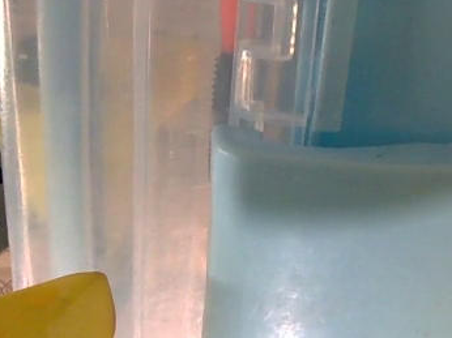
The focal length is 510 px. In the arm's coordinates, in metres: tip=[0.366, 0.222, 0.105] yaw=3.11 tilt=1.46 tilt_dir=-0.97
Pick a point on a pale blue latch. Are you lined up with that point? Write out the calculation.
Pale blue latch: pixel (357, 272)
Spot straight below the gripper: (295, 294)
Gap right in the picture ≈ 0.015 m
Gap up in the picture ≈ 0.001 m
Picture right, in the arm's axes = (cos(yaw), sin(yaw)) = (cos(3.11), sin(3.11)) = (-1.000, 0.032)
Picture up, in the arm's axes = (-sin(yaw), cos(yaw)) = (-0.032, -1.000)
Move = gap right * picture right + gap up * picture up = 0.015 * (-1.000, 0.032) + 0.001 * (-0.032, -1.000) = (-0.015, -0.001) m
Goal = tip + move = (0.366, 0.222) + (-0.015, -0.001) = (0.351, 0.221) m
Distance to move = sqrt((-0.015)^2 + (-0.001)^2) = 0.015 m
Lined up (within 0.02 m)? 0.015 < 0.02, so yes
